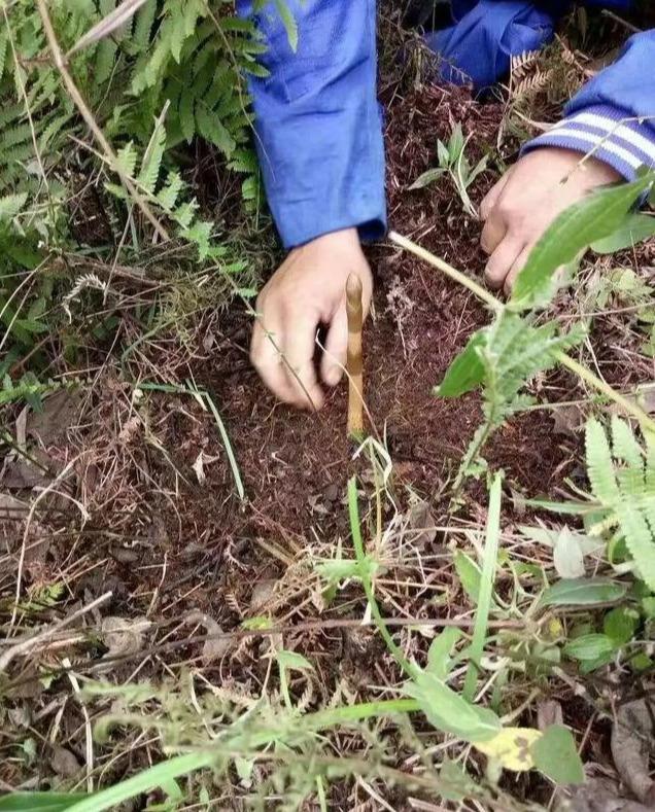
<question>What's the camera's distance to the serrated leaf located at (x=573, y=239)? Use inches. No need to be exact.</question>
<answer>roughly 28 inches</answer>
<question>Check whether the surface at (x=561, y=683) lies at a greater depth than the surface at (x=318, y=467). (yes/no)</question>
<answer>no</answer>
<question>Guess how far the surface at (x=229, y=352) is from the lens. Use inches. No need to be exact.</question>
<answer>roughly 42 inches</answer>
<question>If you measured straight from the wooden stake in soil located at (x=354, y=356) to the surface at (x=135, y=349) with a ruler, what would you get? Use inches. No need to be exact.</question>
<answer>roughly 10 inches</answer>
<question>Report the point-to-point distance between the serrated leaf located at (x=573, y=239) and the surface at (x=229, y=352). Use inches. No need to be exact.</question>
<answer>roughly 17 inches</answer>
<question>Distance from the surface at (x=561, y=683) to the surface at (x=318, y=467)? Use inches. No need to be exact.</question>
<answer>roughly 11 inches</answer>
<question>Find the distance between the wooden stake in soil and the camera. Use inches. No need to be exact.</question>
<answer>roughly 37 inches</answer>
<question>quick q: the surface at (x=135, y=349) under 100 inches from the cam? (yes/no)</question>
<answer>yes</answer>
